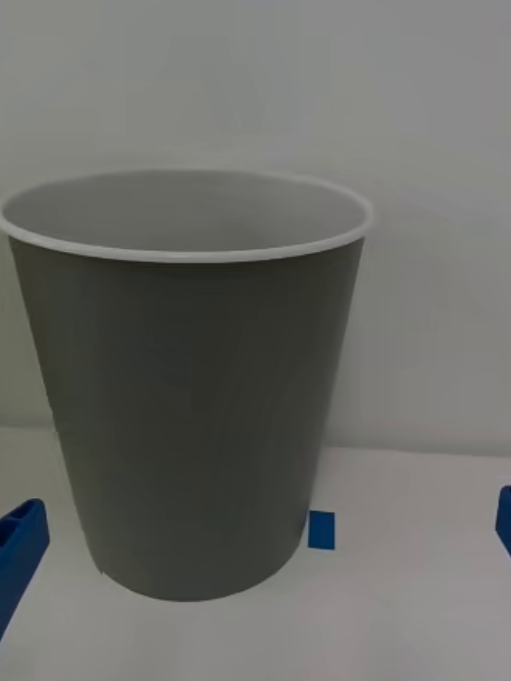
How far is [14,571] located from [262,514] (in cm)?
23.5

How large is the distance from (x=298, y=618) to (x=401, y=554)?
0.300 ft

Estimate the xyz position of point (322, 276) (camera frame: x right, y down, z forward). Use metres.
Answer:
(0.032, -0.030, 0.286)

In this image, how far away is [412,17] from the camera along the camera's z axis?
0.383 metres

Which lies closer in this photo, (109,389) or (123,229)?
(109,389)

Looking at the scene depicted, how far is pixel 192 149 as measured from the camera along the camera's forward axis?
1.400 feet

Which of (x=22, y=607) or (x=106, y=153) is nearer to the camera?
(x=22, y=607)

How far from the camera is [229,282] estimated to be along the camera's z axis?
26.2cm

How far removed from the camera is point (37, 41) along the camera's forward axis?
0.402 m

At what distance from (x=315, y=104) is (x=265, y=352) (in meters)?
0.207

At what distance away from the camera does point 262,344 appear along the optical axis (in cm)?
28.8

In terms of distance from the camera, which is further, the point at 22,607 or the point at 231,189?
the point at 231,189

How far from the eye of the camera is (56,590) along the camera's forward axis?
37.9 cm

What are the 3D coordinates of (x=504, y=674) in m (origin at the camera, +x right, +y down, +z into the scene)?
(0.139, 0.187, 0.335)

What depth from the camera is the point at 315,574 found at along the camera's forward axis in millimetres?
397

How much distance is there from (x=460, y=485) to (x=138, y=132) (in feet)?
1.194

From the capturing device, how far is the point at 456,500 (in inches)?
18.32

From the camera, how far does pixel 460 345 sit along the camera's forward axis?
486mm

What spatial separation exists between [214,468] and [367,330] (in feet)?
0.689

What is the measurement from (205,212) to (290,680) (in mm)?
295

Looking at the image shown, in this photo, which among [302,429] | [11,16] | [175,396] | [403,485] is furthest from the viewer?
[403,485]

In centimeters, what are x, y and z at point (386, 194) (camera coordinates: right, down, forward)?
(9.4, -10.6, 43.4)

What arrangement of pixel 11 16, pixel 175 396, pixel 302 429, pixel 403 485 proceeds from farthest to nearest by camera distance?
1. pixel 403 485
2. pixel 11 16
3. pixel 302 429
4. pixel 175 396
